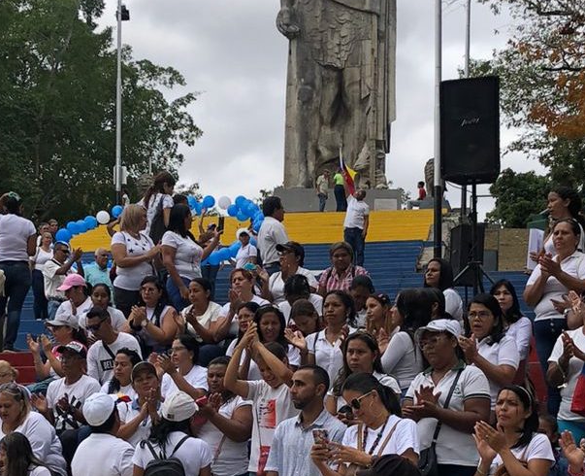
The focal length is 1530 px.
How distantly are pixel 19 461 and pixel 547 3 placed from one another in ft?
52.8

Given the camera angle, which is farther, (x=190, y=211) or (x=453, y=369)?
(x=190, y=211)

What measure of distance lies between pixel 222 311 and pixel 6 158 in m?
30.2

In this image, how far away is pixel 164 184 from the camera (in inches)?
634

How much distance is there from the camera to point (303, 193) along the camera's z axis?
108ft

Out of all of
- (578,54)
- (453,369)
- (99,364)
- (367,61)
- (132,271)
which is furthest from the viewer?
(367,61)

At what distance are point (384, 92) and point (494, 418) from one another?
24531 mm

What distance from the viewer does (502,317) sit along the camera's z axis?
10471mm

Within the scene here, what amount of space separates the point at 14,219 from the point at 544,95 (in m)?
18.2

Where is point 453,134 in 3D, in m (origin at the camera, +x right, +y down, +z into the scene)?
(1.48, -0.95, 14.14)

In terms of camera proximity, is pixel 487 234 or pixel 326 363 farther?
pixel 487 234

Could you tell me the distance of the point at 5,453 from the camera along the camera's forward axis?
10.6 m

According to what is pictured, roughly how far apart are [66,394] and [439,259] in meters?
3.20

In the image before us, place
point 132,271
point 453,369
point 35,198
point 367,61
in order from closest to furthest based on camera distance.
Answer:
point 453,369 → point 132,271 → point 367,61 → point 35,198

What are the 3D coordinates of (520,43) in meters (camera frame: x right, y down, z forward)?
(3.61, -3.08, 24.37)

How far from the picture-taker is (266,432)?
9998 millimetres

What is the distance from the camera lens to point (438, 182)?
15.3 meters

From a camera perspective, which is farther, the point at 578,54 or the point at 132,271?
the point at 578,54

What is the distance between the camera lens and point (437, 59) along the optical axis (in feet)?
102

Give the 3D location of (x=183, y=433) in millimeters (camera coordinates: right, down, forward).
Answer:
(-693, 1246, 9787)

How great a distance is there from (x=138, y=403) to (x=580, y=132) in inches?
494

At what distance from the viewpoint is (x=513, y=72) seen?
103 ft

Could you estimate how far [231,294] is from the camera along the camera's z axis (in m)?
13.0
